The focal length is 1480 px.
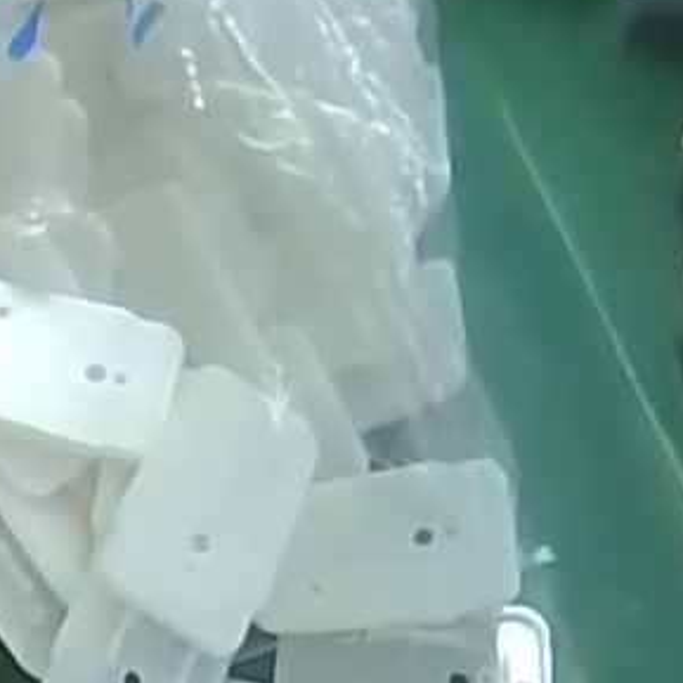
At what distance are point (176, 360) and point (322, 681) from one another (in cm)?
9.2

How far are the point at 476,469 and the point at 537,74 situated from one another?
211mm

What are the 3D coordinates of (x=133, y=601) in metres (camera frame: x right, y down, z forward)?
(-0.052, 0.065, 0.370)

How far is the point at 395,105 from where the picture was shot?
43.1 centimetres

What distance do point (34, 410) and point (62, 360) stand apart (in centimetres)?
1.6

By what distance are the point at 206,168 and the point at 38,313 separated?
70 mm

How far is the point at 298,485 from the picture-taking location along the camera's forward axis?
1.305 feet

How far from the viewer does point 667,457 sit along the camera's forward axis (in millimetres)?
447

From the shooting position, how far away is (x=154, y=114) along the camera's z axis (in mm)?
429

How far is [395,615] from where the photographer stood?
382mm

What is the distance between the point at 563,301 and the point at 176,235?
131 millimetres

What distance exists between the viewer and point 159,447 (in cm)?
38.8

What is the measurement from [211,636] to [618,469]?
0.442ft

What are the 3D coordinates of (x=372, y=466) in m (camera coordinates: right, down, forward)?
(0.008, 0.033, 0.402)

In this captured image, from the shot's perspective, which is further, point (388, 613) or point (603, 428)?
point (603, 428)

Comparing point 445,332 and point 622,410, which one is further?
point 622,410

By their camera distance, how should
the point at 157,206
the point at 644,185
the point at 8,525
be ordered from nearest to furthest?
the point at 8,525, the point at 157,206, the point at 644,185

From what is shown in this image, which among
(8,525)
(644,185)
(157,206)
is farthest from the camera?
(644,185)

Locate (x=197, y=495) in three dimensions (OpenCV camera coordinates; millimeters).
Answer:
(-37, 40, 384)

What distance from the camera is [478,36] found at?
55.3 cm

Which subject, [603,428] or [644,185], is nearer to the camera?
[603,428]

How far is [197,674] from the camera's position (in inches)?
14.72

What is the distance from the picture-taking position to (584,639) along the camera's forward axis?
0.402 metres
